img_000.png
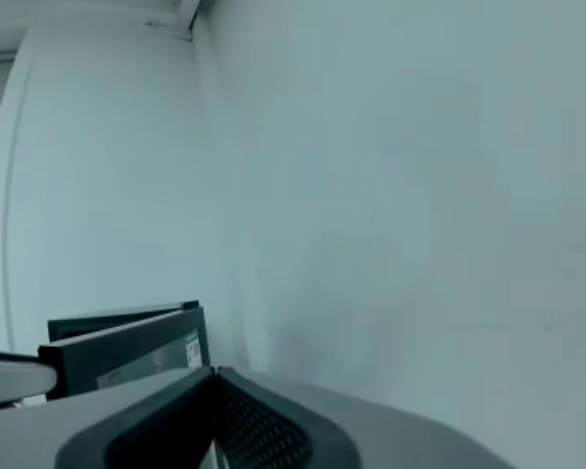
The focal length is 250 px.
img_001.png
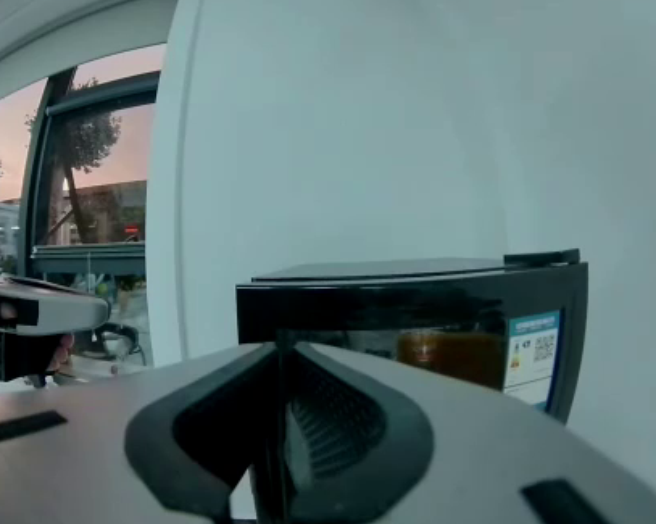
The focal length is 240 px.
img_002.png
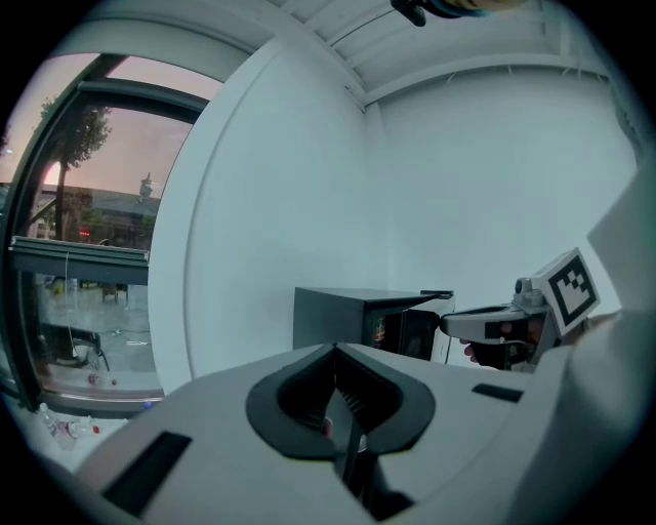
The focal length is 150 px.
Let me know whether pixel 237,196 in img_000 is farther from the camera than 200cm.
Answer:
No.
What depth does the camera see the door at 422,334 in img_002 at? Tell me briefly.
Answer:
Roughly 17.3cm from the viewpoint.
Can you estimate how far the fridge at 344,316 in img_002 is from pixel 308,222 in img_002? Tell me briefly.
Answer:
Around 45.2cm, point to point.
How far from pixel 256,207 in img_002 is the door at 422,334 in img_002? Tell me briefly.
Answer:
That's roughly 55.2cm.
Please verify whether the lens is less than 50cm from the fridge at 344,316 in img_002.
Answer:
Yes.
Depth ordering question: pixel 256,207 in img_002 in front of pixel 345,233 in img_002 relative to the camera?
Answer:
Yes.
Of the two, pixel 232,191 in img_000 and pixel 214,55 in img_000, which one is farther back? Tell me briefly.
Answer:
Pixel 214,55 in img_000 is deeper.
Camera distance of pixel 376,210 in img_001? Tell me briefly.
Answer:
Looks like 67.8cm.
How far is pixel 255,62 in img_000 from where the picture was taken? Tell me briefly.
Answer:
It's about 91.6cm away.
